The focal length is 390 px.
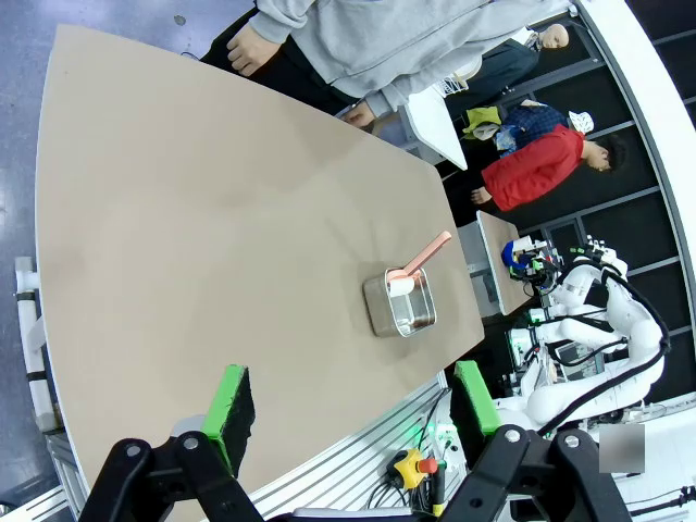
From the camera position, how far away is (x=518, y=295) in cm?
236.0

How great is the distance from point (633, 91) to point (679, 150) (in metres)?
0.74

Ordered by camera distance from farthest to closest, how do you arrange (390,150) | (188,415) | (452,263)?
(452,263), (390,150), (188,415)

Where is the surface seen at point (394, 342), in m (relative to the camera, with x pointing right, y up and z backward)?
(0.090, -0.144, -0.745)

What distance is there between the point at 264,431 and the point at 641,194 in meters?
4.38

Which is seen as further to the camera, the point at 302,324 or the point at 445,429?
the point at 445,429

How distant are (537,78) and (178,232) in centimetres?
426.5

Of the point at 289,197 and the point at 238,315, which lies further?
the point at 289,197

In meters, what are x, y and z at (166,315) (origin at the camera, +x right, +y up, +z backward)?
(-0.190, -0.052, -0.386)

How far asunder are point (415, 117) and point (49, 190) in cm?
126.3

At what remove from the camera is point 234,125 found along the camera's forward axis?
542mm

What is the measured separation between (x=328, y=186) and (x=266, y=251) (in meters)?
0.22

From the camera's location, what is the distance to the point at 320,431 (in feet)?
1.70

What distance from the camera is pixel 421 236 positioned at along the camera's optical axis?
99.5 centimetres

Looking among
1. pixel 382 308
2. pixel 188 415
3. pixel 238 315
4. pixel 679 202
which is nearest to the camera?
pixel 188 415

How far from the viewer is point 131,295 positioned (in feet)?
1.17

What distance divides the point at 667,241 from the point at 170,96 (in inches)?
179.64

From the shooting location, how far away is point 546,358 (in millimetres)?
2337

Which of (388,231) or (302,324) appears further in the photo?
(388,231)

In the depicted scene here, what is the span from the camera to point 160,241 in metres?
0.40

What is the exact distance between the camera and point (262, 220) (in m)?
0.54

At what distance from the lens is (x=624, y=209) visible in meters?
3.46

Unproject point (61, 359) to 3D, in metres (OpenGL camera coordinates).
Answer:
(-0.253, -0.082, -0.279)
